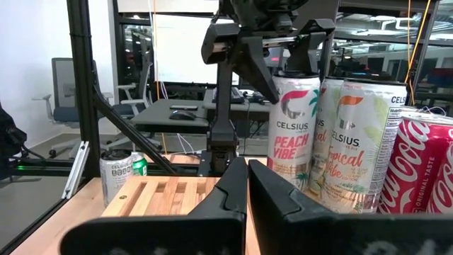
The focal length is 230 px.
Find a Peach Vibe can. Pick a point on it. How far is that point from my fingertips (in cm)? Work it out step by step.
Where the fingertips would meet: pixel (253, 166), depth: about 10.9 cm
Peach Vibe can: pixel (294, 134), depth: about 28.0 cm
Ahead = object depth - fingertip depth = 28.0 - 10.9 = 17.1 cm
Right of the fingertips: about 6.7 cm
Down from the fingertips: about -0.9 cm
Total distance = sqrt(ahead^2 + right^2 + down^2) = sqrt(17.1^2 + 6.7^2 + (-0.9)^2) = 18.4 cm
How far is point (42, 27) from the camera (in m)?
2.824
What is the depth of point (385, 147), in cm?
21.4
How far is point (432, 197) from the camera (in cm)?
18.9
